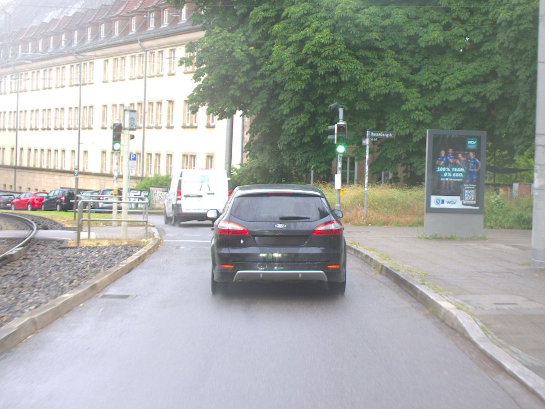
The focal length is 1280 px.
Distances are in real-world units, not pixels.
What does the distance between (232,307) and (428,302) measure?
2.53m

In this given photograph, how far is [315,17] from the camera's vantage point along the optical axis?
4987cm

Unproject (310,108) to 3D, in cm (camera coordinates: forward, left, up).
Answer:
(5192, -153, 389)

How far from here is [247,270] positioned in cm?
1584

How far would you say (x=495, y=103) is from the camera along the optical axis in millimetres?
48949

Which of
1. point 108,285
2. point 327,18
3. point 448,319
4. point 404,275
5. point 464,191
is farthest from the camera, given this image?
point 327,18

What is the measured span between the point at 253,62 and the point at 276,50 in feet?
4.10

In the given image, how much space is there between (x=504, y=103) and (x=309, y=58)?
8456 mm

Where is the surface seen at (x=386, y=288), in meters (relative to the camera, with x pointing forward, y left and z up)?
(17.71, -1.58, -1.16)

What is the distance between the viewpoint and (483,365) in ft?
34.7

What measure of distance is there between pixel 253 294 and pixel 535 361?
20.0 feet

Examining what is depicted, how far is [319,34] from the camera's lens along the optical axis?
49375 mm

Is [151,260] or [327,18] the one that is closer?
[151,260]

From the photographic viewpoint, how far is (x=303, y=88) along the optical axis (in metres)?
51.7

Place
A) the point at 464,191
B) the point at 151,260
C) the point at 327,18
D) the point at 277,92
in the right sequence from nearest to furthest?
the point at 151,260
the point at 464,191
the point at 327,18
the point at 277,92

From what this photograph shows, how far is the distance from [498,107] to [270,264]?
35137 mm

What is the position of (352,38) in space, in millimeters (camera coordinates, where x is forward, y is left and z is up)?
(48962, -3067, 6311)

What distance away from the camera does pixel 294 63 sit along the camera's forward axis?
5049 cm

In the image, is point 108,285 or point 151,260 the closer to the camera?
point 108,285

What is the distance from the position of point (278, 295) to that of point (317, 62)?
115ft

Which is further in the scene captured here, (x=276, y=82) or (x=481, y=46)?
(x=276, y=82)

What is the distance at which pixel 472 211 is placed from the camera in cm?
3013

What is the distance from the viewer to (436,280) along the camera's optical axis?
17069mm
